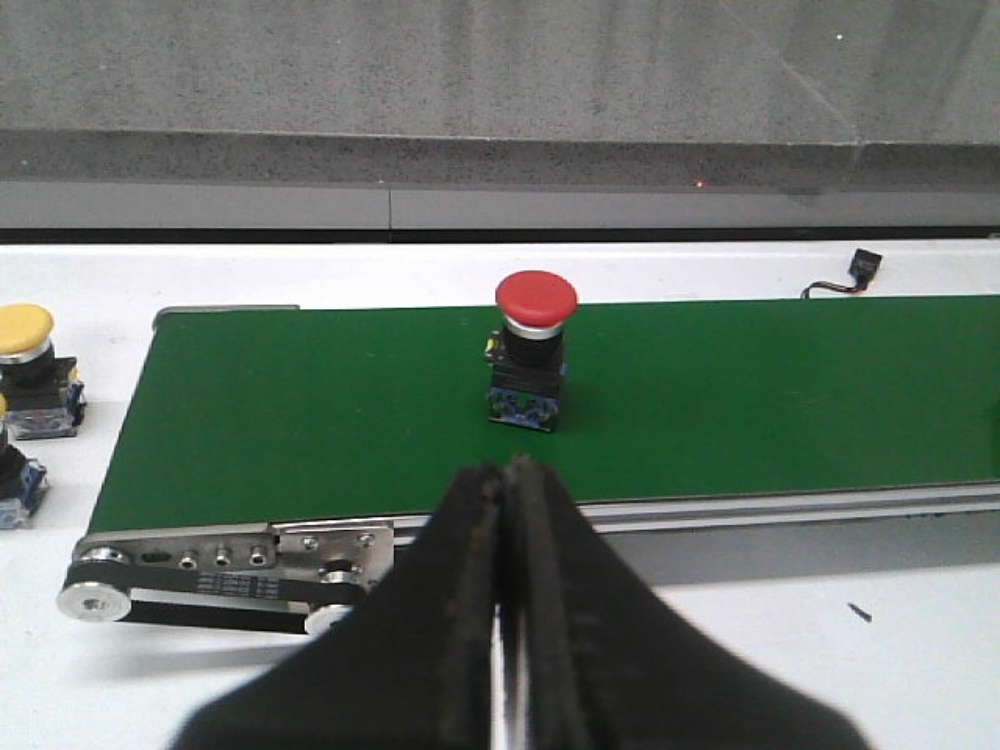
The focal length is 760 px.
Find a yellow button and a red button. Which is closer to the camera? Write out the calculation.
Yellow button: at (25, 324), depth ~ 41.3 cm
Red button: at (533, 297), depth ~ 35.4 cm
Depths: 35.4 < 41.3
Closer: red button
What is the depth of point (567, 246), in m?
0.65
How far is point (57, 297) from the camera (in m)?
0.54
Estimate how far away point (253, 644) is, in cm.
36.1
